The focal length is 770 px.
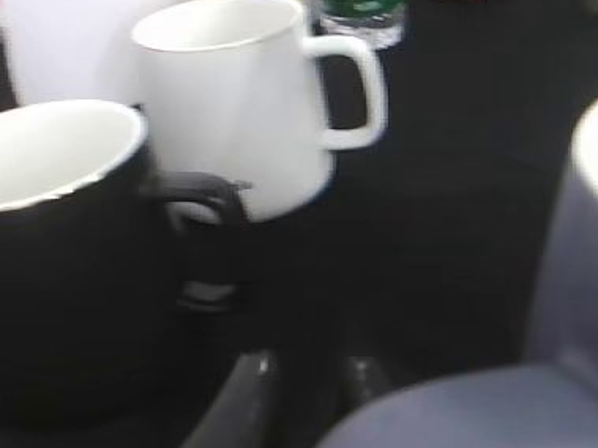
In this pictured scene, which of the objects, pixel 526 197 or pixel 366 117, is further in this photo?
pixel 366 117

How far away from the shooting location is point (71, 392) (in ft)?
0.830

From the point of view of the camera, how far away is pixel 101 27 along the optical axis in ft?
1.547

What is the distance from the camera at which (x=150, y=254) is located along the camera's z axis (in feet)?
0.832

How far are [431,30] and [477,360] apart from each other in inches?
12.89

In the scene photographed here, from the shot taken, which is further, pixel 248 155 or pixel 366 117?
pixel 366 117

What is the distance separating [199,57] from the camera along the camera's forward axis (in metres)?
0.325

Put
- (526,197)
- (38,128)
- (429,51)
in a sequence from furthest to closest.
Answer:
(429,51)
(526,197)
(38,128)

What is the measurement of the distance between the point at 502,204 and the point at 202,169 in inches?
5.23

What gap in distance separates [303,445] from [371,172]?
16.9 centimetres

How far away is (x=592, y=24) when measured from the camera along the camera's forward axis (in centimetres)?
50.1

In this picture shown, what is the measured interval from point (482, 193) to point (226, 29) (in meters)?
0.148

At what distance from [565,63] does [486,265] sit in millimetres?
206

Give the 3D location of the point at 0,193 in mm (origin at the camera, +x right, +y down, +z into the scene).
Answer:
(-107, -11, 278)

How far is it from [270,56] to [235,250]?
0.104 metres

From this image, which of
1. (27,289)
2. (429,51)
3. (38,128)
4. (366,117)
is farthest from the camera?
(429,51)

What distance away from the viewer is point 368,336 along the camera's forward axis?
0.901ft

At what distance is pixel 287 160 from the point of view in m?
0.349

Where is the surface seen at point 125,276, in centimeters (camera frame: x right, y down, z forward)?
(-5.5, 1.7, 24.8)

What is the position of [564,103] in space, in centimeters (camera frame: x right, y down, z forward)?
(14.0, -6.4, 41.2)

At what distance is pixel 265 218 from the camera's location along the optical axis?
1.149ft

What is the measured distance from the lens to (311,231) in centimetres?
33.7

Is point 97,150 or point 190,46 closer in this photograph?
point 97,150
